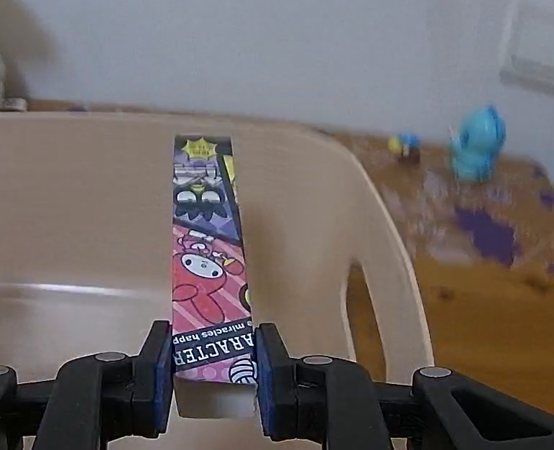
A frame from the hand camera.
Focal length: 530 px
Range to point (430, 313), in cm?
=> 34
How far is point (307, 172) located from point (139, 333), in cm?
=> 13
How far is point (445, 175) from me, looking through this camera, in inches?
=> 19
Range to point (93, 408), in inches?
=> 3
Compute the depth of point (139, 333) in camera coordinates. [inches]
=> 12
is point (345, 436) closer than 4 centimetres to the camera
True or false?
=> false
